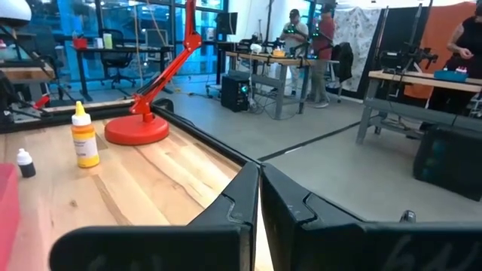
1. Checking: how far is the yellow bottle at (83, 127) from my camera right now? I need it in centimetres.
42.4cm
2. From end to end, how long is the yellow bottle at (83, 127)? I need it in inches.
4.7in
